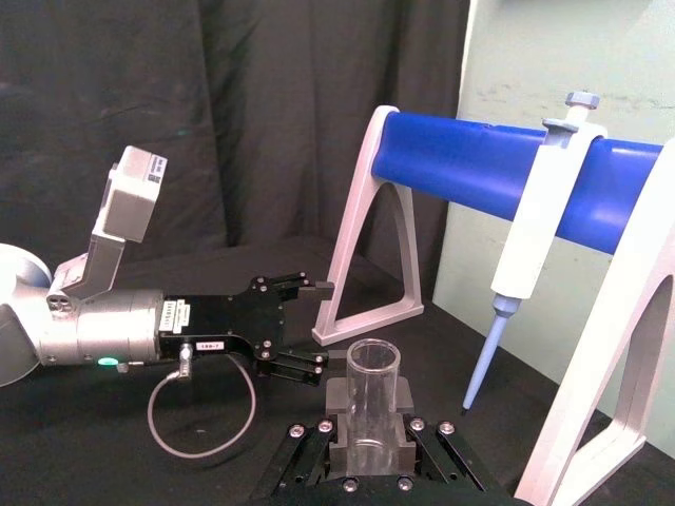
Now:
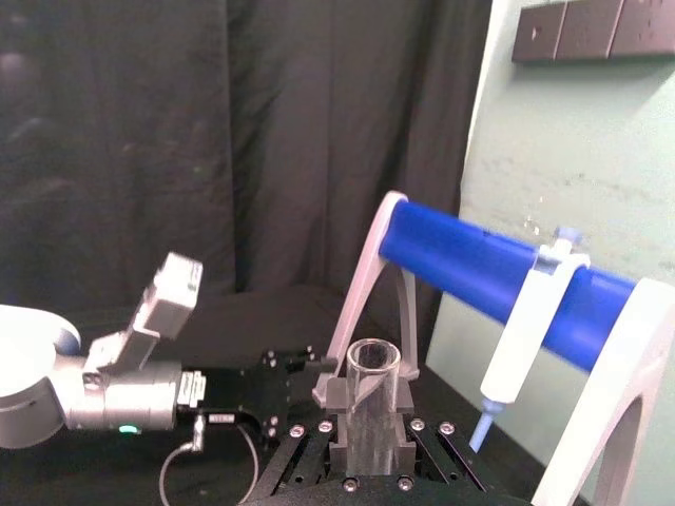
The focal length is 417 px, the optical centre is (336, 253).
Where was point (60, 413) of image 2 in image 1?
[31, 348]
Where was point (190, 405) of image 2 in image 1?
[174, 331]
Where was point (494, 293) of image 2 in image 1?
[498, 189]
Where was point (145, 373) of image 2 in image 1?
[120, 299]
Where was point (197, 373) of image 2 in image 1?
[181, 301]
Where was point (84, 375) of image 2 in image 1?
[49, 300]
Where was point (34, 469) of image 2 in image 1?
[19, 420]
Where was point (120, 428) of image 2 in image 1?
[99, 361]
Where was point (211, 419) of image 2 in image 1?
[198, 346]
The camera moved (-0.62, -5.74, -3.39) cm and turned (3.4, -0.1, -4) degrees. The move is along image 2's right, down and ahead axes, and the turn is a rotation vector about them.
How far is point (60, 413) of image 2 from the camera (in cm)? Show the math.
In image 1: (31, 348)
Lens distortion: small
Without the rotation = (31, 348) rotated by (-3.4, 0.1, 4) degrees = (21, 352)
Parallax in y = 352 − 413 = -61 px
Pixels from centre = 352 − 253 = 99 px
Depth = (focal length × move down − pixels from centre × move ahead) / parallax = (417 × (-5.74) − 99 × (-3.39)) / (-61) = (-2393.58 − (-335.61)) / (-61) = -2057.97 / (-61) = 33.7 cm
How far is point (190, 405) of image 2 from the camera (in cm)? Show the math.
In image 1: (174, 331)
Lens distortion: small
Without the rotation = (174, 331) rotated by (-3.4, 0.1, 4) degrees = (167, 345)
Parallax in y = 345 − 405 = -60 px
Pixels from centre = 345 − 253 = 92 px
Depth = (focal length × move down − pixels from centre × move ahead) / parallax = (417 × (-5.74) − 92 × (-3.39)) / (-60) = (-2393.58 − (-311.88)) / (-60) = -2081.7 / (-60) = 34.7 cm
